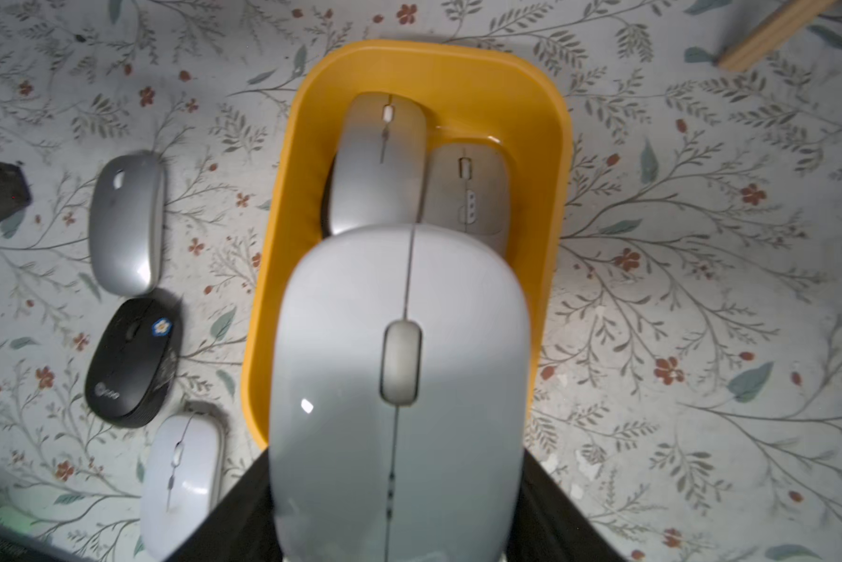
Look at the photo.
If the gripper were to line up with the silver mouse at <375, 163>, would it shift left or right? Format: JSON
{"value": "left"}
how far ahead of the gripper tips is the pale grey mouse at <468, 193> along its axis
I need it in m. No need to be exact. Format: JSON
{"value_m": 0.14}
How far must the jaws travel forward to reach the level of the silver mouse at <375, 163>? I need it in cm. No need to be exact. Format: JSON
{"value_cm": 14}
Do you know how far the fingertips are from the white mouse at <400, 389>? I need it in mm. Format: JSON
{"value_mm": 40}
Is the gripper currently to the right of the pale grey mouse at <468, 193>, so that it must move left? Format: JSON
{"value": false}
